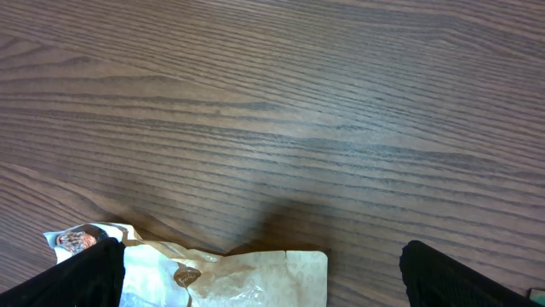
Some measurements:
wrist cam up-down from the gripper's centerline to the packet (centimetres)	down by 9.9
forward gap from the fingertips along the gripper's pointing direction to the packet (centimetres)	7.7
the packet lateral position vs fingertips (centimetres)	left by 7.1
